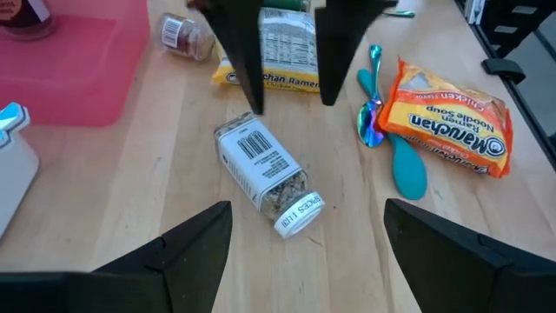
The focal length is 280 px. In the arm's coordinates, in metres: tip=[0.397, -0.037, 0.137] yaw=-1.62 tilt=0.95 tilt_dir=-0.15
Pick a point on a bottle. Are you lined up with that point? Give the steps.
Bottle: at (26, 16)
Where the gripper would land, going straight down: (269, 280)
Offset right in the picture ≈ -0.271 m
Offset up in the picture ≈ 0.250 m
Picture right, in the arm's axes = (cos(yaw), sin(yaw)) = (cos(-1.62), sin(-1.62)) = (-0.049, -0.999)
Picture up, in the arm's axes = (-sin(yaw), cos(yaw)) = (0.999, -0.049)
Move = offset right × picture right + offset up × picture up = -0.271 × (-0.049, -0.999) + 0.250 × (0.999, -0.049) = (0.263, 0.258) m
Target = tip + move = (0.397, -0.037) + (0.263, 0.258) = (0.660, 0.221) m
Distance to move = √(0.263² + 0.258²) = 0.368 m
Lined up (within 0.02 m)? 0.368 ≥ 0.02, so no
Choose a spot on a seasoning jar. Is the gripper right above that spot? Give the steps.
Seasoning jar: at (269, 175)
Where the gripper would land, going straight down: (269, 280)
Offset right in the picture ≈ -0.006 m
Offset up in the picture ≈ 0.068 m
Picture right, in the arm's axes = (cos(yaw), sin(yaw)) = (cos(-1.62), sin(-1.62)) = (-0.049, -0.999)
Picture up, in the arm's axes = (-sin(yaw), cos(yaw)) = (0.999, -0.049)
Move = offset right × picture right + offset up × picture up = -0.006 × (-0.049, -0.999) + 0.068 × (0.999, -0.049) = (0.068, 0.003) m
Target = tip + move = (0.397, -0.037) + (0.068, 0.003) = (0.465, -0.034) m
Distance to move = √(0.068² + 0.003²) = 0.068 m
Lined up (within 0.02 m)? 0.068 ≥ 0.02, so no
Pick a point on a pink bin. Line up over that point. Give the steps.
Pink bin: at (68, 70)
Where the gripper would land, going straight down: (269, 280)
Offset right in the picture ≈ -0.226 m
Offset up in the picture ≈ 0.207 m
Picture right, in the arm's axes = (cos(yaw), sin(yaw)) = (cos(-1.62), sin(-1.62)) = (-0.049, -0.999)
Picture up, in the arm's axes = (-sin(yaw), cos(yaw)) = (0.999, -0.049)
Move = offset right × picture right + offset up × picture up = -0.226 × (-0.049, -0.999) + 0.207 × (0.999, -0.049) = (0.218, 0.216) m
Target = tip + move = (0.397, -0.037) + (0.218, 0.216) = (0.615, 0.179) m
Distance to move = √(0.218² + 0.216²) = 0.307 m
Lined up already (within 0.02 m)? 0.307 ≥ 0.02, so no
